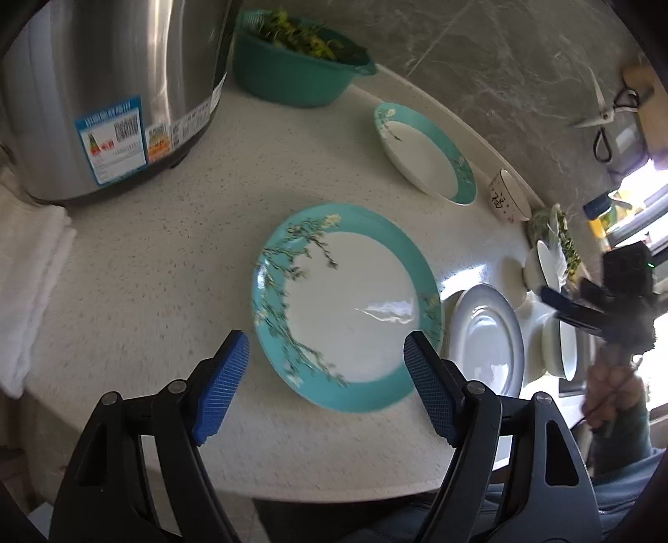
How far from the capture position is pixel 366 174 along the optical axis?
332mm

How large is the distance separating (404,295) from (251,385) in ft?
0.606

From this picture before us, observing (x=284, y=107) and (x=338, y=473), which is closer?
(x=338, y=473)

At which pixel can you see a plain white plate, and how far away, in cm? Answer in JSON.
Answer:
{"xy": [487, 338], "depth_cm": 31.8}

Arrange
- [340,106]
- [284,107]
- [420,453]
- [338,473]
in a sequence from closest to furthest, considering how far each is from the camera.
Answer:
1. [338,473]
2. [420,453]
3. [284,107]
4. [340,106]

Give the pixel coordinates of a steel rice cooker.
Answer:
(113,92)

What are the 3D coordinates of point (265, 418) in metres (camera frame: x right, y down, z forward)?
(-0.050, 0.118, 0.177)

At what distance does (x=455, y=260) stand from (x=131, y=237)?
1.298 feet

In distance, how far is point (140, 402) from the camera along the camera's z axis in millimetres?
65

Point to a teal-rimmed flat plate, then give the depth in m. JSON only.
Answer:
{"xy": [347, 305], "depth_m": 0.245}

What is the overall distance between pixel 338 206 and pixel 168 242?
0.569 feet

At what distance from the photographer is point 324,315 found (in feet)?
0.761

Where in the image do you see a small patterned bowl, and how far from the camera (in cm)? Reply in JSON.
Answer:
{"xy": [507, 196], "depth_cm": 41.6}

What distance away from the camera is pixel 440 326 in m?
0.263

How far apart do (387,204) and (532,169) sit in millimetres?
421

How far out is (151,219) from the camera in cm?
19.4

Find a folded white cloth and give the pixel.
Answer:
(29, 293)

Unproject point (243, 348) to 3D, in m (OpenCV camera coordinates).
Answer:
(-0.037, 0.035, 0.107)

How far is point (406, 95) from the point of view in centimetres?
38.9

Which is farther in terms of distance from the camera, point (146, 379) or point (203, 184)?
point (203, 184)

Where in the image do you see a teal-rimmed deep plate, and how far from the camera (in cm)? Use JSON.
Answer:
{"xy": [426, 153], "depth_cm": 43.2}

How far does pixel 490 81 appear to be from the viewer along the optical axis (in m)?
0.299

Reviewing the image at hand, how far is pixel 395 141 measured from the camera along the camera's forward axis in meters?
0.399
